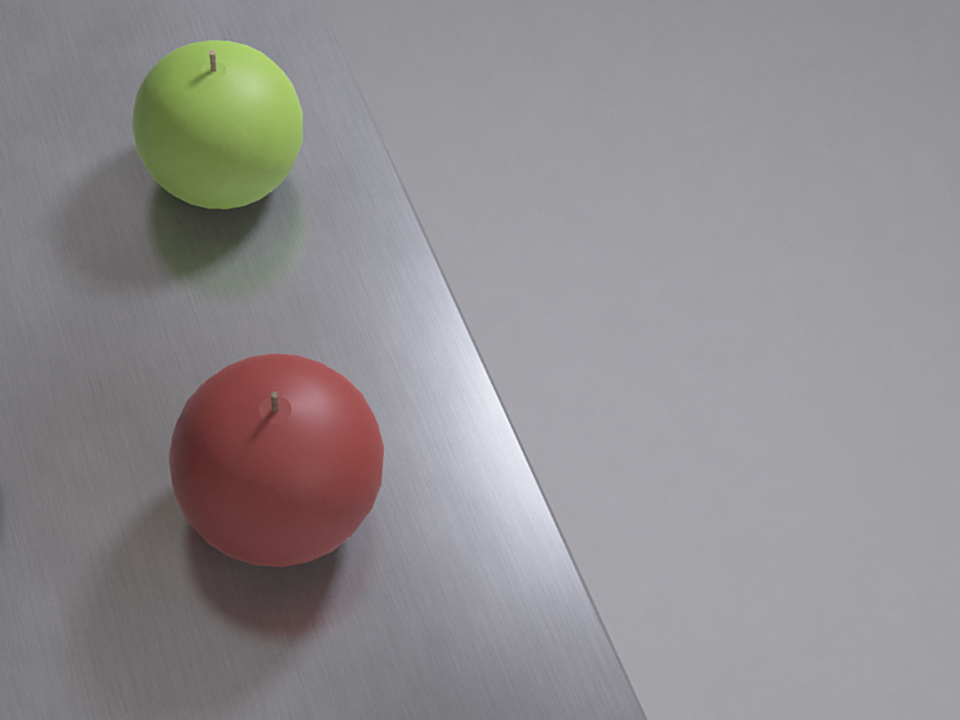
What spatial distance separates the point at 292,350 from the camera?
0.592m

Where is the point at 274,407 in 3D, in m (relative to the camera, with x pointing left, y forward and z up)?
(0.071, 0.488, -0.017)

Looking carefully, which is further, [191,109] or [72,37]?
[72,37]

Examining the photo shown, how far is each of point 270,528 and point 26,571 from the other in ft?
0.350

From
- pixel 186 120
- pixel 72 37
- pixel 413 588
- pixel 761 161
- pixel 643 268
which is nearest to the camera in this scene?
pixel 413 588

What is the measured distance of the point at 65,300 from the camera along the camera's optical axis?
1.949 ft

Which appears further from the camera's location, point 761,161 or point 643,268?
point 761,161

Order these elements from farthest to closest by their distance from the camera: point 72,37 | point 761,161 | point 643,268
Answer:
point 761,161 → point 643,268 → point 72,37

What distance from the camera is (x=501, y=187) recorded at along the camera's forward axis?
5.552 feet

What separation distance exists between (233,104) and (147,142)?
41 millimetres

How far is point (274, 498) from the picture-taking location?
0.485 m

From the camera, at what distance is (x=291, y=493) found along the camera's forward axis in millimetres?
486

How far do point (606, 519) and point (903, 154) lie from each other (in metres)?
0.672

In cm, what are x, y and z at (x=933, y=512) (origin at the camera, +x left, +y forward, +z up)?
(-48.7, 150.7, -16.4)

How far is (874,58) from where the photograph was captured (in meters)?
1.875

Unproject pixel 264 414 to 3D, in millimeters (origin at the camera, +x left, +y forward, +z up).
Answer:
(75, 490, -19)

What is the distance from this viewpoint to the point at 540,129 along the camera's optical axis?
5.738 ft

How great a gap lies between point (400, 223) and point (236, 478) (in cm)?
18.7

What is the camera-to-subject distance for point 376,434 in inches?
20.23

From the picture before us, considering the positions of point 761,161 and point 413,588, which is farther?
point 761,161

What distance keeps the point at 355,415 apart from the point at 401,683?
0.102 meters

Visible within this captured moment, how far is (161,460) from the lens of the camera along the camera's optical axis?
558mm

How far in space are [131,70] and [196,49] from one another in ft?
0.294
